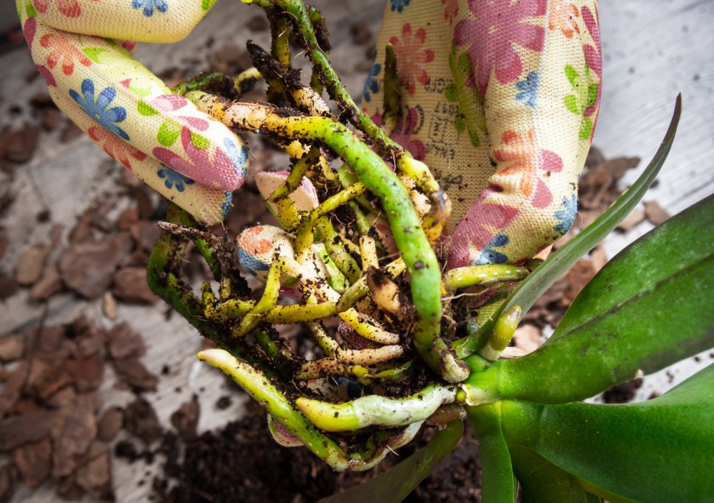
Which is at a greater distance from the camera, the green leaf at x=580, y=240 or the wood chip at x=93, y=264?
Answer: I'd go with the wood chip.
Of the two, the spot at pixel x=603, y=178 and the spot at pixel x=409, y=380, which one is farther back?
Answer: The spot at pixel x=603, y=178 lies farther out.
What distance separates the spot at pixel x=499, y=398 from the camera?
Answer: 23.4 centimetres from the camera.
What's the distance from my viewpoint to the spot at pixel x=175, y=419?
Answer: It's 36.4 centimetres away.
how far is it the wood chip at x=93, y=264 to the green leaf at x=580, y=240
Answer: approx 25.2 centimetres
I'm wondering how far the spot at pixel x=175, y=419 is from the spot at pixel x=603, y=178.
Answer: Close to 21.1 centimetres.
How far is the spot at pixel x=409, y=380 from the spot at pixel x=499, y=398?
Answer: 2.5 centimetres
